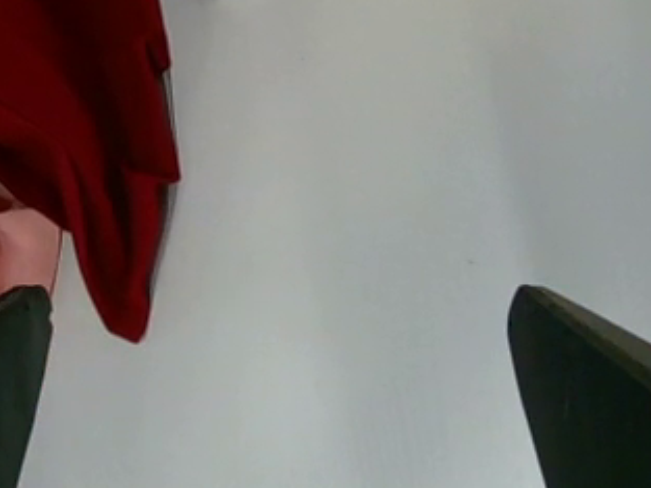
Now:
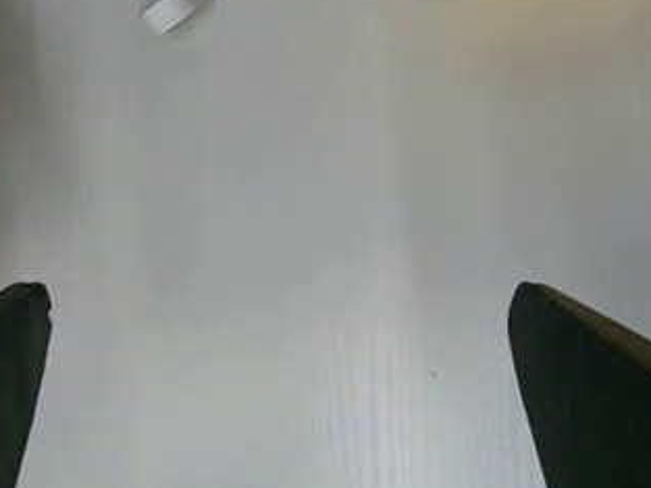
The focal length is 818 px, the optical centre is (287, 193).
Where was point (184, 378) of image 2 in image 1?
[248, 313]
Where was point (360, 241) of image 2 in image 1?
[386, 139]
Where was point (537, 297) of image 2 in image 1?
on the gripper
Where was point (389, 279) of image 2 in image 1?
[416, 169]
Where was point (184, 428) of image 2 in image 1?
[252, 363]
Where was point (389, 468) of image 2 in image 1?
[440, 363]
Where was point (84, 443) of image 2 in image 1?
[171, 395]
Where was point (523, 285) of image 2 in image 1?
on the gripper
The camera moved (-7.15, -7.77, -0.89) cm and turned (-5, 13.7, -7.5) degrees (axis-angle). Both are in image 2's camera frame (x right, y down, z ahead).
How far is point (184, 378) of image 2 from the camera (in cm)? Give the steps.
In image 1: (248, 313)
Lens distortion: small
With the camera's turn undone = (248, 313) rotated by (5, -13.7, 7.5) degrees = (36, 225)
Shift in y = 225 - 378 = -153 px
Pixels from centre = 225 - 193 = 32 px
Depth = (focal length * move down - pixels from centre * move ahead) / shift = (818 * (-7.77) - 32 * (-0.89)) / (-153) = (-6355.86 - (-28.48)) / (-153) = -6327.38 / (-153) = 41.4 cm
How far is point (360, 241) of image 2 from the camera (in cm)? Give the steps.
In image 1: (386, 139)
Lens distortion: small
With the camera's turn undone = (386, 139) rotated by (5, -13.7, 7.5) degrees = (201, 67)
Shift in y = 67 - 241 = -174 px
Pixels from centre = 67 - 193 = -126 px
Depth = (focal length * move down - pixels from centre * move ahead) / shift = (818 * (-7.77) - (-126) * (-0.89)) / (-174) = (-6355.86 - 112.14) / (-174) = -6468 / (-174) = 37.2 cm
